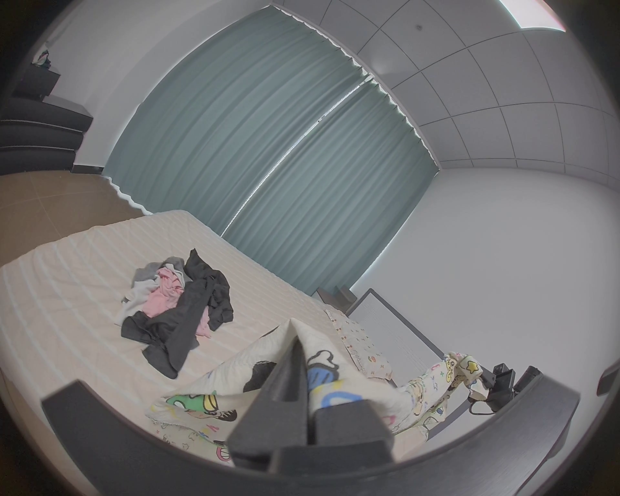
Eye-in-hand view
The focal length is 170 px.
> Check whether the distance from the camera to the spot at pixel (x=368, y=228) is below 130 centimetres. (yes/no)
no
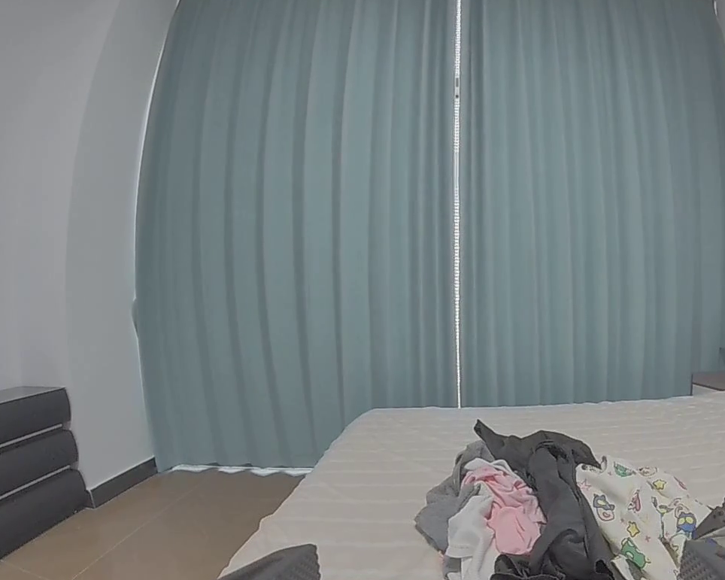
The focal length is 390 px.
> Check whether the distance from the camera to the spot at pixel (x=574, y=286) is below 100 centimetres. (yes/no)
no
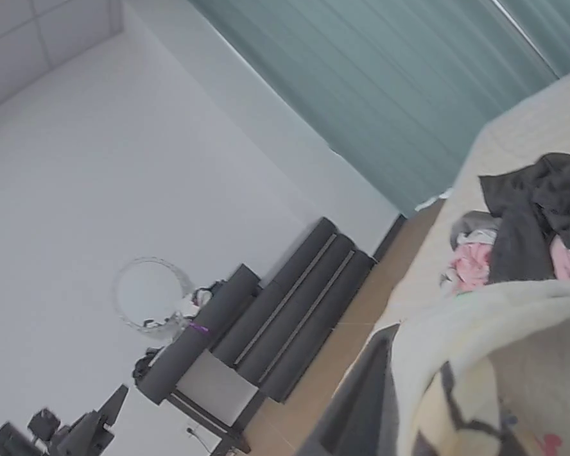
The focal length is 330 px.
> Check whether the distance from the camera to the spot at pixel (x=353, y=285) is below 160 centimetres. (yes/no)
no
